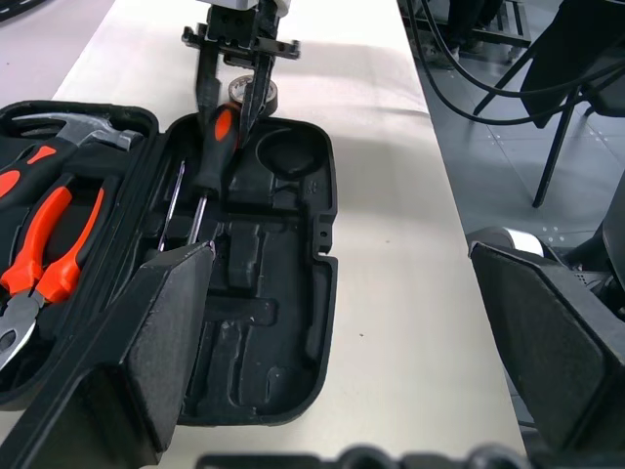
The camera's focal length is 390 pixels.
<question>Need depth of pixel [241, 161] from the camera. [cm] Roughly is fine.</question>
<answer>31 centimeters</answer>
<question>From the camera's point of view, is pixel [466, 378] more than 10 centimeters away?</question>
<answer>yes</answer>
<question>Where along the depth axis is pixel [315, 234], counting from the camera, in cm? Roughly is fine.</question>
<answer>26 centimeters</answer>
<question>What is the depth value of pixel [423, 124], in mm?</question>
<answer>391 millimeters</answer>
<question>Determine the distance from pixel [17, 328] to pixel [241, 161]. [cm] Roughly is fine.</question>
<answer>18 centimeters</answer>
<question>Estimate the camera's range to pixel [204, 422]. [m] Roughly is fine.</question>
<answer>0.19 meters</answer>
